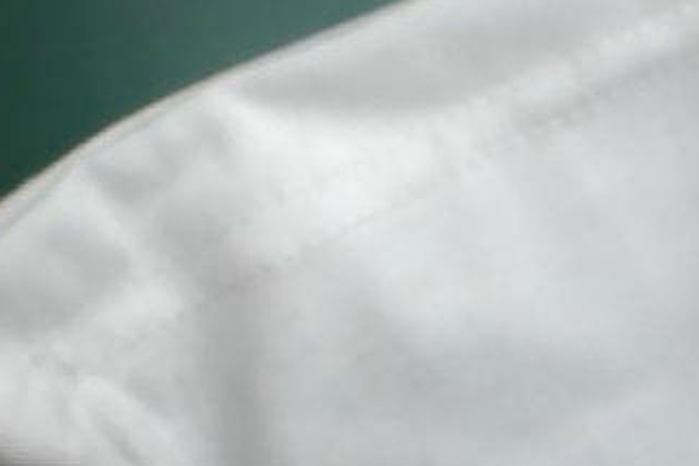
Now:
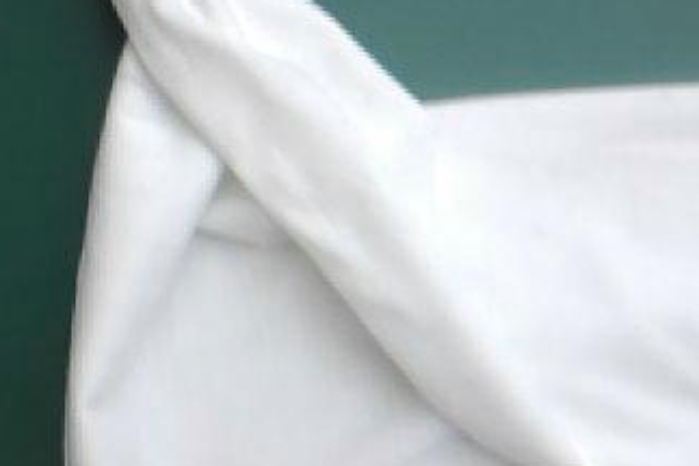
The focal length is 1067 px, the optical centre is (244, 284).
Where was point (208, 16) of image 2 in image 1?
out of view
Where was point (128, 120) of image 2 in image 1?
out of view
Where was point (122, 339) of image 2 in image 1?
out of view
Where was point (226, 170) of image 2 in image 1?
out of view
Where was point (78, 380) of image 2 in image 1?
out of view
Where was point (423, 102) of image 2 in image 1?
out of view
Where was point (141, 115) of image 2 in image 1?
out of view
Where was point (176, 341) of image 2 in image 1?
out of view
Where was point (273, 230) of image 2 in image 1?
out of view
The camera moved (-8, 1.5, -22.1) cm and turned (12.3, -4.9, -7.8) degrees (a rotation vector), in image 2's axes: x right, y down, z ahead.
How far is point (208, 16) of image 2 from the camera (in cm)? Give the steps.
In image 1: out of view, so can't triangulate
Depth ≈ 31.2 cm
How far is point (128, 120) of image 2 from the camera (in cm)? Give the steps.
In image 1: out of view, so can't triangulate
Depth ≈ 32.1 cm
